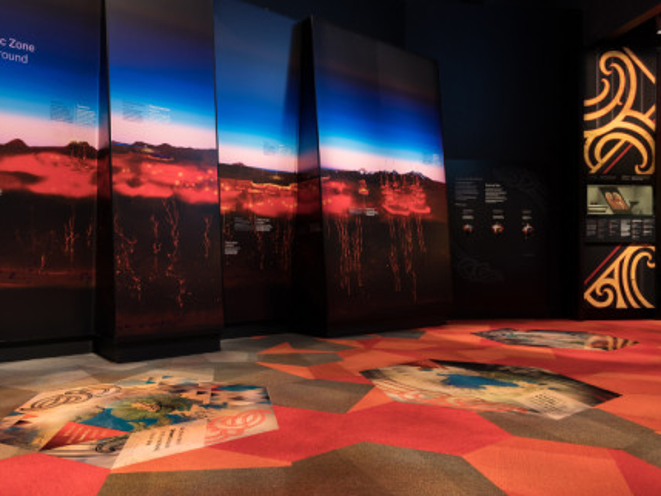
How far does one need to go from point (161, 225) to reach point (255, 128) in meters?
1.70

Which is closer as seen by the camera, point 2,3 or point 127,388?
point 127,388

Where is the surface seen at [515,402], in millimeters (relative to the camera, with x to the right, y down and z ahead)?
(997, 845, 2669)

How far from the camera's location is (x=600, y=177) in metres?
6.65

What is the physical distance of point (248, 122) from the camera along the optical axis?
195 inches

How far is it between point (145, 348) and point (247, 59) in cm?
309

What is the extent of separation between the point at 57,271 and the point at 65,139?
1.06 meters

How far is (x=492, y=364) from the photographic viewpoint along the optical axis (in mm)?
3704

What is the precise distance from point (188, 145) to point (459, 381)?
9.21 ft

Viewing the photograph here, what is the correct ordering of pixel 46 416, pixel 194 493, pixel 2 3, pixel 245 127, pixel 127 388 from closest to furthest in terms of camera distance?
1. pixel 194 493
2. pixel 46 416
3. pixel 127 388
4. pixel 2 3
5. pixel 245 127

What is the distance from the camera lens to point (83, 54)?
12.6ft

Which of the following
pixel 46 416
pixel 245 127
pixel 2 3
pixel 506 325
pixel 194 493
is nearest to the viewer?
pixel 194 493

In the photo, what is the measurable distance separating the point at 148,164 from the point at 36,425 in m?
2.26

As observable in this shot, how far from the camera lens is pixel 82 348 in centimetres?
380

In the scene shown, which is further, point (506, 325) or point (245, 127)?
point (506, 325)

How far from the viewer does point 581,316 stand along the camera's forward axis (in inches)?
255

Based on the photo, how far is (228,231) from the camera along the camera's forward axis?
4753mm

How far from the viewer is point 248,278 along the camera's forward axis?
489cm

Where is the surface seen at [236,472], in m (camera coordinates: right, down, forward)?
(-0.35, 0.82, 1.70)

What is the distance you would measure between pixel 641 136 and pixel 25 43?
7.19 metres

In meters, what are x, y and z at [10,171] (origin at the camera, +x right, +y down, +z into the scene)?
(-2.42, -0.58, 3.46)

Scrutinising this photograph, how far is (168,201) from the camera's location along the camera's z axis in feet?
12.7

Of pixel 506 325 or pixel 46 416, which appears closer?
pixel 46 416
